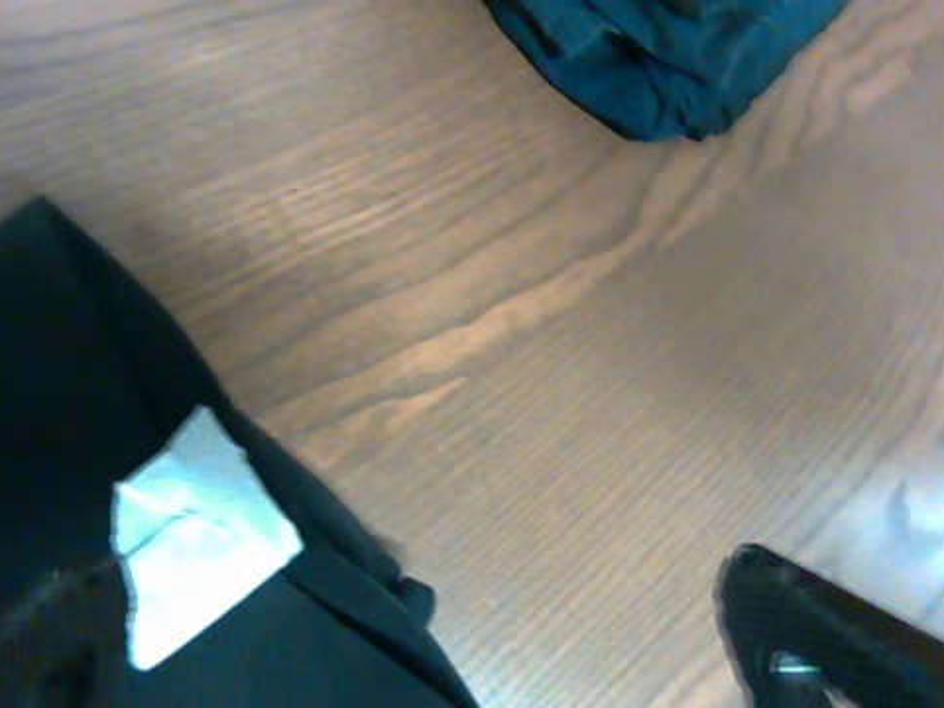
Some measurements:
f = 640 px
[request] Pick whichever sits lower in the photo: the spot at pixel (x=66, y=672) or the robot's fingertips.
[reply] The spot at pixel (x=66, y=672).
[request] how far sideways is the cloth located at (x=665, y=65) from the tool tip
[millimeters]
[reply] Right by 120 mm.
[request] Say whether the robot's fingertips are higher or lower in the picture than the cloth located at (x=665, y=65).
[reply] Lower.
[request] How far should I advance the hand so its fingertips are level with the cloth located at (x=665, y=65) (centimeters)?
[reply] 28.3 cm.
